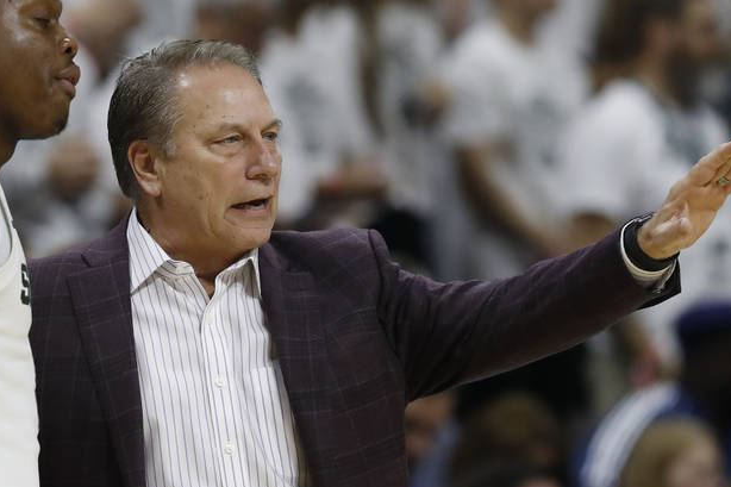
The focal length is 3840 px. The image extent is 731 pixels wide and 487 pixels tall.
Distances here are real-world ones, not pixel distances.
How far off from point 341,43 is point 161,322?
30.5ft

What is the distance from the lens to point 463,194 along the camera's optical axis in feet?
54.8

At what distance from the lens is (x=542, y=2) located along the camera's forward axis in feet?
56.7

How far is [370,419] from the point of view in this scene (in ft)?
23.8

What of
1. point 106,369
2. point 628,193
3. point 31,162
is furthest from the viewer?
point 628,193

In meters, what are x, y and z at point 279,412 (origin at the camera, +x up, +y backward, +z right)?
(-0.32, -7.28, -0.16)

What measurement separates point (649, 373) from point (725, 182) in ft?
29.9

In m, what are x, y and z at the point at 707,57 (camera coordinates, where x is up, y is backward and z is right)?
(0.83, -17.16, 1.53)

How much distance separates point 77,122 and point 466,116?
2.76 metres

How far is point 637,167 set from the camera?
16218 mm

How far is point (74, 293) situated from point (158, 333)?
181mm

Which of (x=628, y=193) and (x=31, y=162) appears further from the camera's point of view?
(x=628, y=193)

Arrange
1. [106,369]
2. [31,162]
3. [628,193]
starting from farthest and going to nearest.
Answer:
[628,193], [31,162], [106,369]

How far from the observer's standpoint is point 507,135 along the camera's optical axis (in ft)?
54.9

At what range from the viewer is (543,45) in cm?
1824

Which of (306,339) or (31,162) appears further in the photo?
(31,162)

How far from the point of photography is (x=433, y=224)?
1685 cm

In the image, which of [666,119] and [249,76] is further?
[666,119]

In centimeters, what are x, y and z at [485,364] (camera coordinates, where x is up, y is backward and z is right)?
(-23, -727, 23)

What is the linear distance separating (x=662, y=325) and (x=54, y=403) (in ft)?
30.1

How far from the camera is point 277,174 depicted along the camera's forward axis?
24.3 feet

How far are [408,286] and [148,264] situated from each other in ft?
1.67

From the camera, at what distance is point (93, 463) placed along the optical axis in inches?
281
